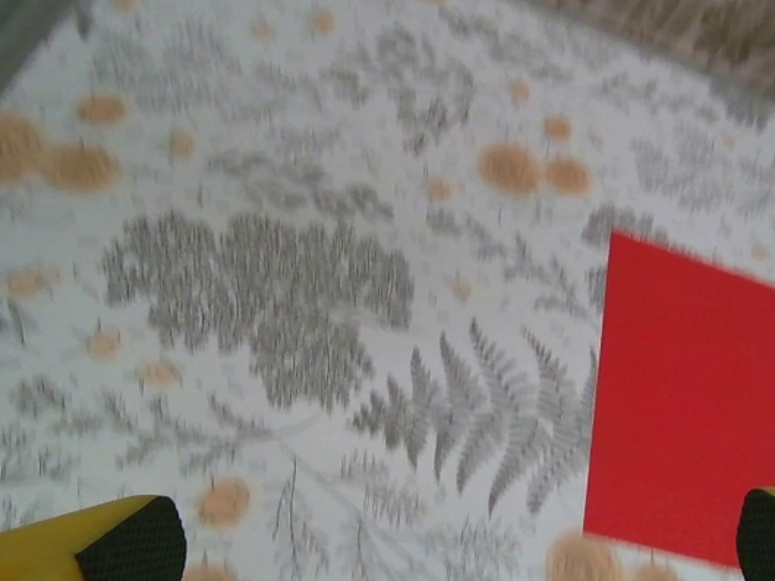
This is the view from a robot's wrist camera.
> does the gripper need to shift left to line up with the red paper sheet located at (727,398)
nope
> Camera-to-red paper sheet range in cm? Leave out the unit.
34.3
